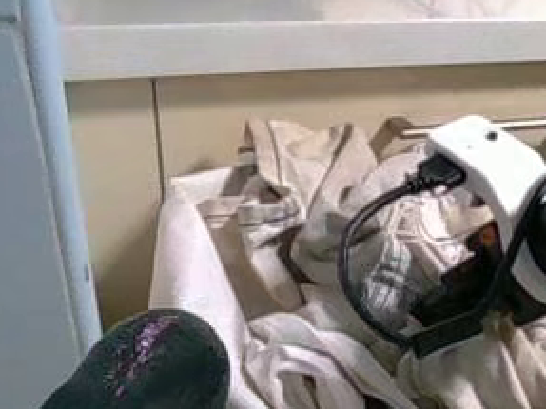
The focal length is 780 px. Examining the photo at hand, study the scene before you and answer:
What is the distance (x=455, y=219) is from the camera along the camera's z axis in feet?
1.597

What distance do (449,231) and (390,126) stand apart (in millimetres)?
177

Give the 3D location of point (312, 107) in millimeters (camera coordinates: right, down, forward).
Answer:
(33, -75, 616)

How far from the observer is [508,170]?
1.287 ft

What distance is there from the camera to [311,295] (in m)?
0.445

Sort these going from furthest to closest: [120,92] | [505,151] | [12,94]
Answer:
1. [120,92]
2. [505,151]
3. [12,94]

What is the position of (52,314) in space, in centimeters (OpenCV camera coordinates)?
(-9.5, 4.9, 35.1)

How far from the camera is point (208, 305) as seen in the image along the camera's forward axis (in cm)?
39.3

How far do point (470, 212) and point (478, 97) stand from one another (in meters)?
0.201

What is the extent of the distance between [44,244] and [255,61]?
0.931 feet

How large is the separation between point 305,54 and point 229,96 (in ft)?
0.210

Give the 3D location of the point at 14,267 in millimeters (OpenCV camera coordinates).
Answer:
(-105, 27, 336)

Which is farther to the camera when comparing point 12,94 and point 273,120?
point 273,120

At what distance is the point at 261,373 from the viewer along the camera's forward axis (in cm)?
36.7

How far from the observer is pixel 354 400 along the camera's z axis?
14.61 inches

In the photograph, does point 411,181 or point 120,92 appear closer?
point 411,181

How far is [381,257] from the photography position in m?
0.453

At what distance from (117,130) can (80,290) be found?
9.69 inches

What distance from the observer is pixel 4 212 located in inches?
12.81

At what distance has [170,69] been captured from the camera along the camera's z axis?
56.5 centimetres

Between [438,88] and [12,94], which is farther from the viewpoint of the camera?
[438,88]

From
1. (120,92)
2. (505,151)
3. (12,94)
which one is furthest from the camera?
(120,92)

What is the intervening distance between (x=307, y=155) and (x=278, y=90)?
0.286 feet
